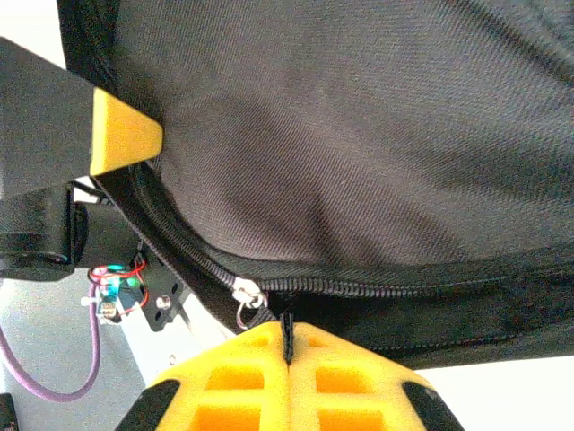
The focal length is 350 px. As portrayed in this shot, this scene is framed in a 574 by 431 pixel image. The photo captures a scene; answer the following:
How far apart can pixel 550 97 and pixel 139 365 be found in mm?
375

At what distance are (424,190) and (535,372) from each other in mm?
106

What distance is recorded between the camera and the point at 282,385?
0.203 ft

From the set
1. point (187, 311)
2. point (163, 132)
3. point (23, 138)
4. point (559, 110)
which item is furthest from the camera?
point (187, 311)

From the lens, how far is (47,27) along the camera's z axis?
46.3 cm

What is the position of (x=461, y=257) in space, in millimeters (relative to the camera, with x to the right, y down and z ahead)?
(60, 15, 118)

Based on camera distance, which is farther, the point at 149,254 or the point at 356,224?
the point at 149,254

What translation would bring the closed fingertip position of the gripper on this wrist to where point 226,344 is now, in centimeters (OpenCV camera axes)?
(-1.4, -0.5, -1.6)

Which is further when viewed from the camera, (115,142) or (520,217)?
(115,142)

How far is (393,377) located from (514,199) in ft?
0.264

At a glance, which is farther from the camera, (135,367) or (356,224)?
(135,367)

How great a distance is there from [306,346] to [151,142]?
0.414 feet

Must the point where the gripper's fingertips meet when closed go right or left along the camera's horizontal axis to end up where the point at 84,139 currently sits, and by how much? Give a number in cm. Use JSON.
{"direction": "left", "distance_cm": 8.1}

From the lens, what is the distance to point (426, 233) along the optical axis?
12.2 cm

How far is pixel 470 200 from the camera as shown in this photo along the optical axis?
116 millimetres

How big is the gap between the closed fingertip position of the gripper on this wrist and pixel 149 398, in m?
0.043

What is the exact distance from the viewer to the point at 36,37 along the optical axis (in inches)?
18.29

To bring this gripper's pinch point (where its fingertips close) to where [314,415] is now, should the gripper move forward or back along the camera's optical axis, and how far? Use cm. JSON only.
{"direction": "back", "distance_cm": 3.9}

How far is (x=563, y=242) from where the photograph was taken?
0.359 ft

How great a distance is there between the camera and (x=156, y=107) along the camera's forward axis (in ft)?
0.559

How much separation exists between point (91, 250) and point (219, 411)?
0.293 metres

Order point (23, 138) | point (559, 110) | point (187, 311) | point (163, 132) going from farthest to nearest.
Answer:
point (187, 311), point (163, 132), point (23, 138), point (559, 110)

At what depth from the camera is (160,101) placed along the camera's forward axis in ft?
0.554

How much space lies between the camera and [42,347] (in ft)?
1.625

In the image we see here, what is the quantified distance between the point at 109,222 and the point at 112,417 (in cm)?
20.9

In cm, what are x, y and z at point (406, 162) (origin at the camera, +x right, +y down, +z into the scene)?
(4.3, -1.8, 12.4)

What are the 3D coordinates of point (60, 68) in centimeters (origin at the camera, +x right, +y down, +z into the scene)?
(-8.4, -5.5, 13.1)
